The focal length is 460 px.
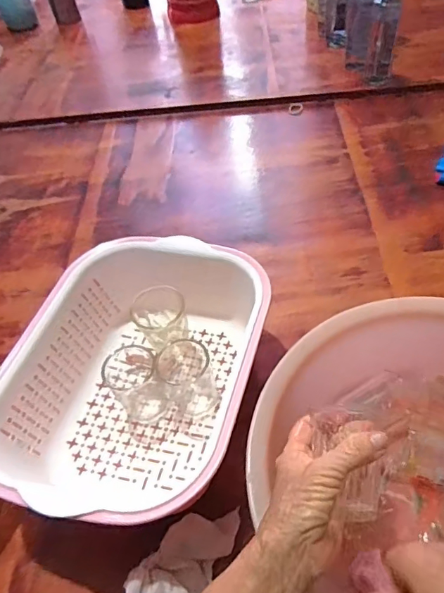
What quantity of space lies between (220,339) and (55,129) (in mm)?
625

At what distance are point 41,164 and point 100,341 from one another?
0.47 meters

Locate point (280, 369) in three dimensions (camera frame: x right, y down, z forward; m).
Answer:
(0.058, 0.070, 0.438)

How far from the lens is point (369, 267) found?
0.64m

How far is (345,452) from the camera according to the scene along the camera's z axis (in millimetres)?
319

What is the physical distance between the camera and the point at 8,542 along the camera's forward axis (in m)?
0.49

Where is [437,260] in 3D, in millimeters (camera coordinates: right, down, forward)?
(303, -50, 618)

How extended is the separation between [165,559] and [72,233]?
520mm

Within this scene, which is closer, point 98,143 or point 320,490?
point 320,490

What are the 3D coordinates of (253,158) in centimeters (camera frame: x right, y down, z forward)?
(6.1, -24.5, 83.7)

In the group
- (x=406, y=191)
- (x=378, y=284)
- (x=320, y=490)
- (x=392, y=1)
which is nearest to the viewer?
(x=320, y=490)

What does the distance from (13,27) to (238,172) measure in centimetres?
98.1

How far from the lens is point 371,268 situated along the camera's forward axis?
63.1 cm

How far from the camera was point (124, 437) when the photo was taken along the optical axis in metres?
0.52

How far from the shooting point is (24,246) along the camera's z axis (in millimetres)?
764

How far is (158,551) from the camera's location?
0.43 meters

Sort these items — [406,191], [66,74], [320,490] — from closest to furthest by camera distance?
[320,490], [406,191], [66,74]

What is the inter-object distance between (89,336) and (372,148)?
57.4 cm

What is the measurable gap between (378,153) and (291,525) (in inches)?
26.65

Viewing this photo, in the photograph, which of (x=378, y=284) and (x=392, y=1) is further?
(x=392, y=1)

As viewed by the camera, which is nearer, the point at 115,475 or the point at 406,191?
the point at 115,475

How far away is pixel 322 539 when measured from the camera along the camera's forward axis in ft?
1.01

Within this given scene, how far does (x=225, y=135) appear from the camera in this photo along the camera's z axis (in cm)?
89.5
